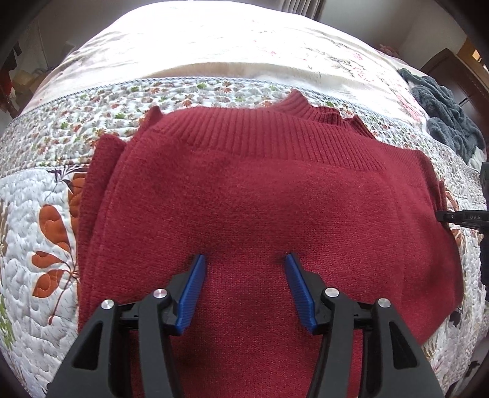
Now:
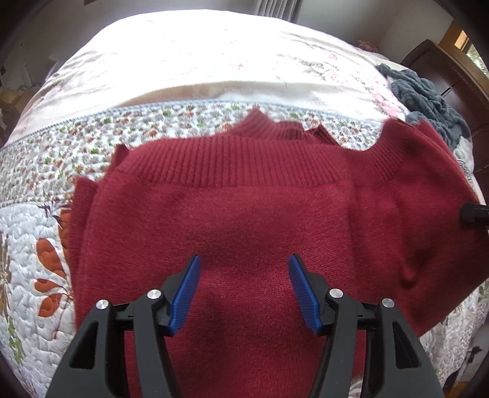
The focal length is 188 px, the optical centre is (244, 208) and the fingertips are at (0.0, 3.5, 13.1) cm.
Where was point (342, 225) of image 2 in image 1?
[390, 212]
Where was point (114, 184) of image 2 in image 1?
[148, 143]
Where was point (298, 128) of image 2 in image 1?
[338, 114]
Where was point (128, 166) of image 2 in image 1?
[165, 127]
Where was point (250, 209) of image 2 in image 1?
[305, 183]
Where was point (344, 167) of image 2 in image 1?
[384, 159]
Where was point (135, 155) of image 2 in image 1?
[172, 117]
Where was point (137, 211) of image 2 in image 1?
[174, 174]
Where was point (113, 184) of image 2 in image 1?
[147, 143]
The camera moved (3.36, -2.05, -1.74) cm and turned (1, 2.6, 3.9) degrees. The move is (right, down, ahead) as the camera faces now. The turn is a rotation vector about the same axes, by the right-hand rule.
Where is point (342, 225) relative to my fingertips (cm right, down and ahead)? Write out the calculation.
In image 1: (390, 212)
Lens distortion: too large to triangulate
Depth ~ 15.9 cm
Right of the camera ~ 9.2 cm
Down from the camera ~ 1.7 cm
Offset = (right, down, depth) - fingertips = (9.2, 1.7, 15.9) - (0.0, 3.5, 13.1) = (9.2, -1.8, 2.8) cm
Would the fingertips close on that exact spot? no
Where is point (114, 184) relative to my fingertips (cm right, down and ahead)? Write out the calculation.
In image 1: (148, 143)
Lens distortion: too large to triangulate
Depth ~ 13.8 cm
Right of the camera ~ -11.6 cm
Down from the camera ~ -2.1 cm
Offset = (right, down, depth) - fingertips = (-11.6, -2.1, 13.8) - (0.0, 3.5, 13.1) = (-11.6, -5.6, 0.7) cm
Would the fingertips close on that exact spot? no
